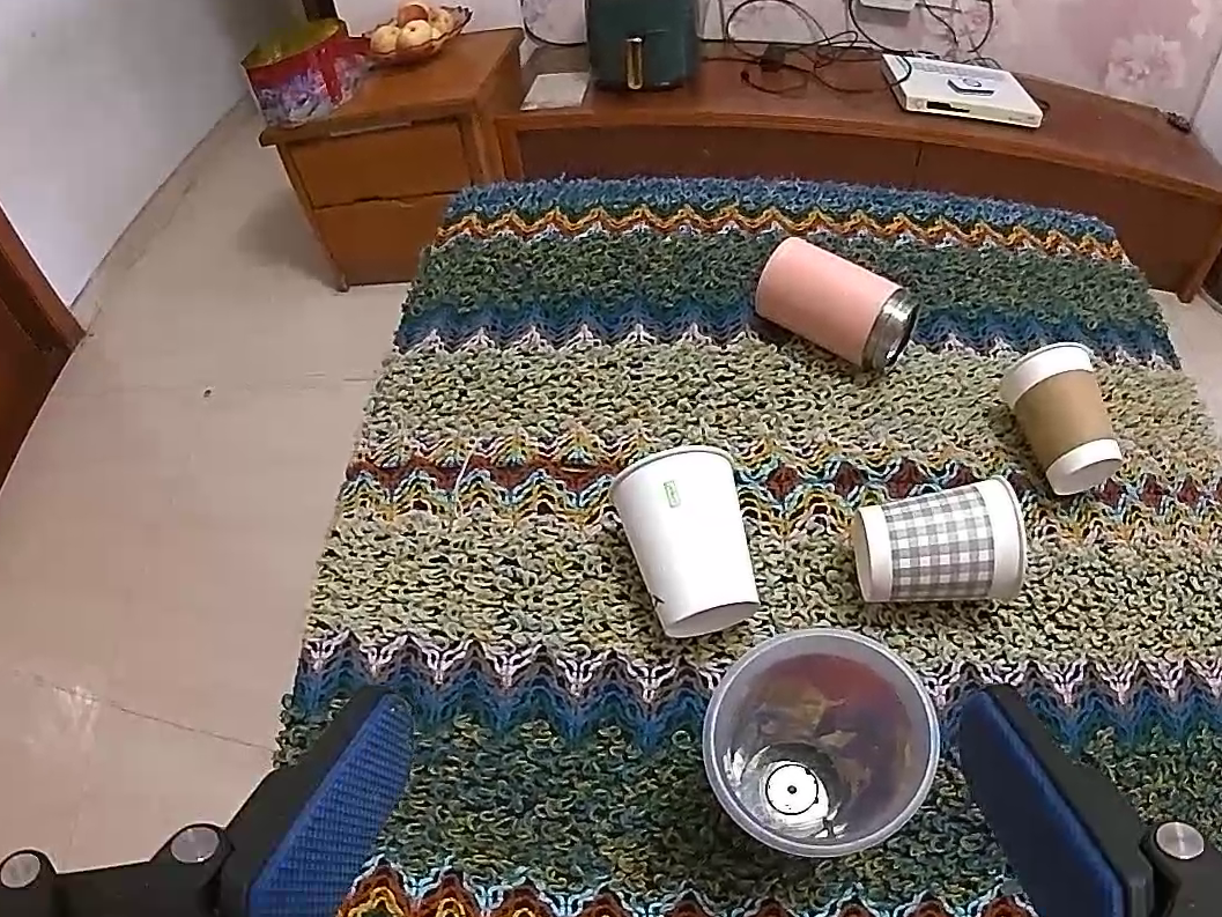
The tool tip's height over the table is 24.8 cm.
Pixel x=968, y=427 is 0.0 cm above the table.
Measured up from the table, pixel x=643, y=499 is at 6.2 cm.
